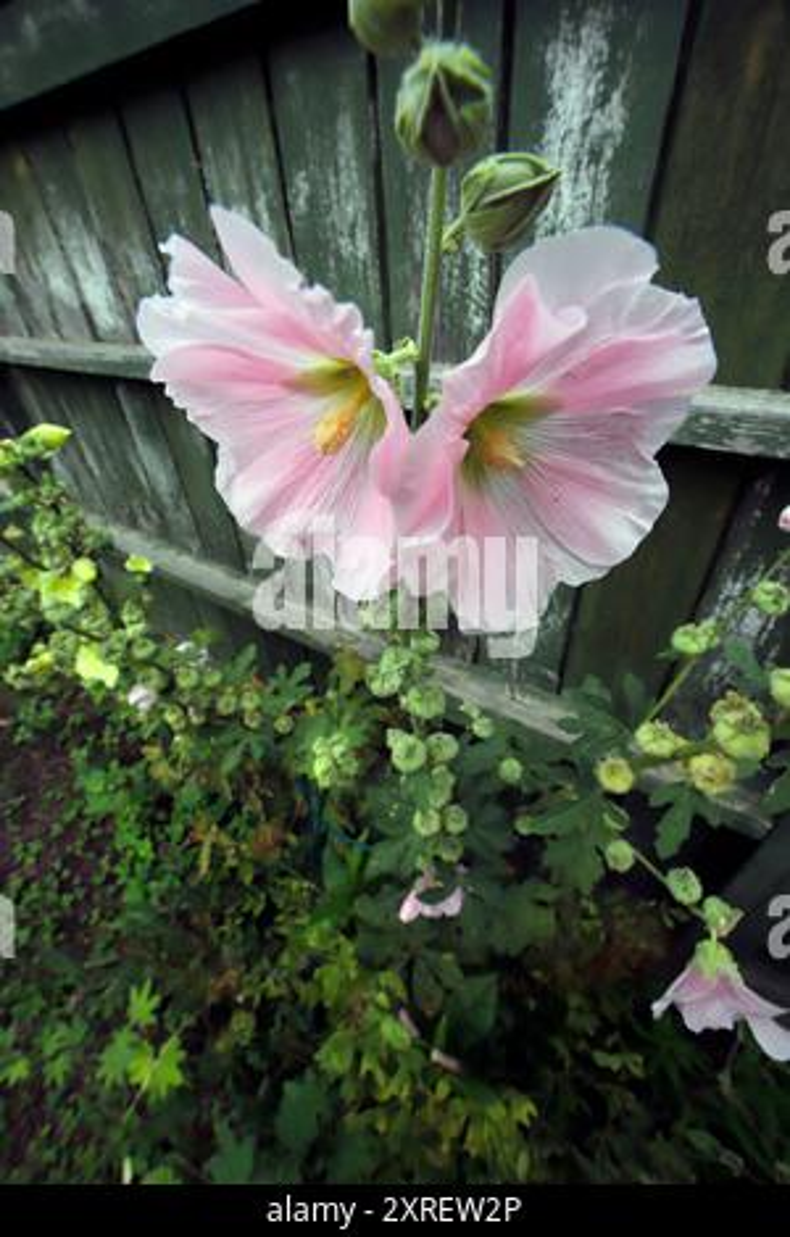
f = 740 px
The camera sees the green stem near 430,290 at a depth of 201 millimeters.
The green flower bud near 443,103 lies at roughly 176 millimeters from the camera.
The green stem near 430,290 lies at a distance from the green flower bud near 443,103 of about 42 millimeters.
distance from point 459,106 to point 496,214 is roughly 26 millimeters
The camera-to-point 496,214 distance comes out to 195 millimeters.
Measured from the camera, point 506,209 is 193 millimeters away.
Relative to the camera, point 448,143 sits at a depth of 181 millimeters.
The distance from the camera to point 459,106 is 179 millimeters.
